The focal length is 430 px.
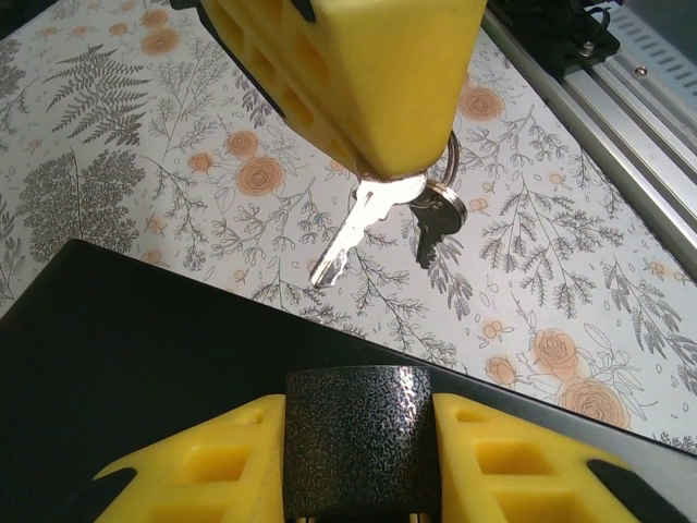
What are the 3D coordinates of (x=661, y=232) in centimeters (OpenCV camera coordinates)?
(22.7, -2.2, 30.8)

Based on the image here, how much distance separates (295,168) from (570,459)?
1.042 feet

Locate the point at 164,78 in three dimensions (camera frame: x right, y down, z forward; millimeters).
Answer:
(-183, -179, 411)

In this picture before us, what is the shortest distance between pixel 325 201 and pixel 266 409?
26.4cm

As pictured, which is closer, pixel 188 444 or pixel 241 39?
pixel 188 444

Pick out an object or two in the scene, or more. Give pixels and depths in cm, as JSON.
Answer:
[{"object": "silver key", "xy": [351, 233], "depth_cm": 8.6}]

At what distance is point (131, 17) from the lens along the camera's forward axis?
1.502ft

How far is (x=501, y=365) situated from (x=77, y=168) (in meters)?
0.379

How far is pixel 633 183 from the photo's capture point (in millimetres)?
328

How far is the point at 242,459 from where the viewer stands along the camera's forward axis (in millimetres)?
68

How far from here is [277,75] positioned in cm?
9.8

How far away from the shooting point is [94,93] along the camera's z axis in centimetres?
40.8

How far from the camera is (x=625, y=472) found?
61 millimetres

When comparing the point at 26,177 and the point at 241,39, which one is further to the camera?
the point at 26,177

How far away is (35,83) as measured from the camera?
420 mm

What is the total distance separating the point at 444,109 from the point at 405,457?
0.069 m

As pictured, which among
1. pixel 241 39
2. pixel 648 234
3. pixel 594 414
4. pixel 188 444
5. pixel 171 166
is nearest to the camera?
pixel 188 444

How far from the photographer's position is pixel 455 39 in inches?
3.05
